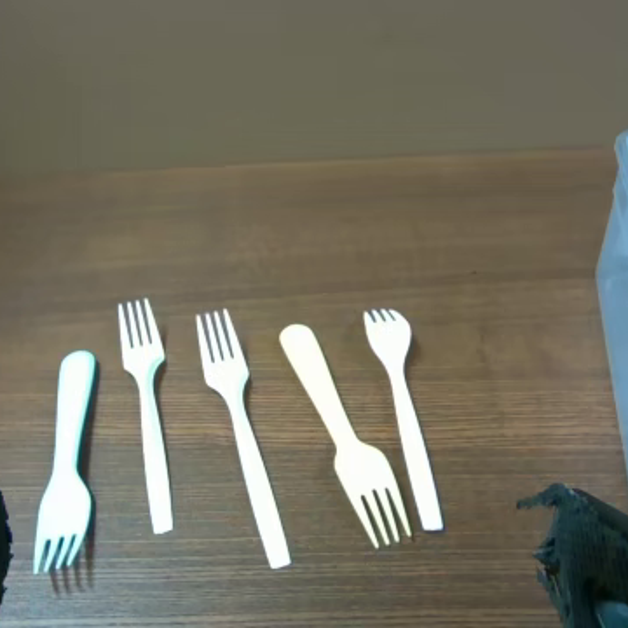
**Question:** Along the line the hand is pointing, how far ahead of the fingertips does the white fork seen at x=143, y=349 lie, in mm?
**Answer:** Approximately 256 millimetres.

**Question:** Along the line the hand is pointing, how far ahead of the fingertips does the pale handle seen at x=299, y=339 lie, in mm?
**Answer:** Approximately 255 millimetres.

**Question:** Is the white fork seen at x=143, y=349 right of the gripper or left of it?
**Answer:** I'd say left.

**Question:** Does reaching the pale handle seen at x=299, y=339 mean moving the hand left or right?
**Answer:** The pale handle seen at x=299, y=339? right.

